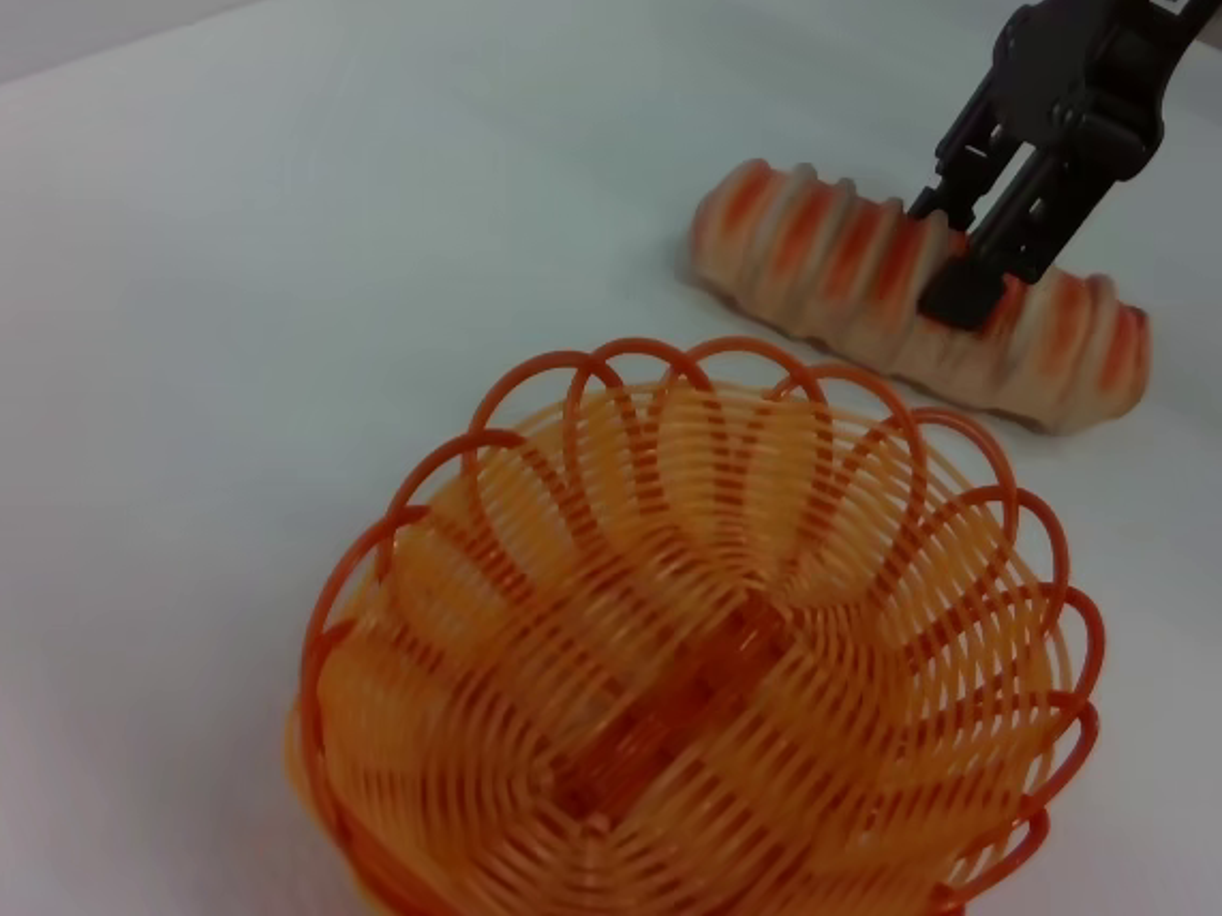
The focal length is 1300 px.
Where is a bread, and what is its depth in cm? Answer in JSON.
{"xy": [829, 264], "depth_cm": 38.3}
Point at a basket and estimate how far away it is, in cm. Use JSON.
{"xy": [705, 649], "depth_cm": 28.5}
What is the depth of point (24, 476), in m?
0.297
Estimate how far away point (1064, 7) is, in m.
0.337
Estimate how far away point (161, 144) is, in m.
0.411
